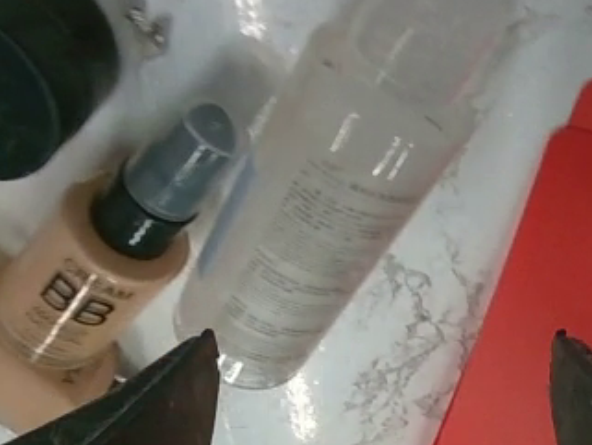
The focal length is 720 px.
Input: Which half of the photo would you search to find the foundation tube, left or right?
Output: left
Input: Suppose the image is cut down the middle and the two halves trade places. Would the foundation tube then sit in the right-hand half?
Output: yes
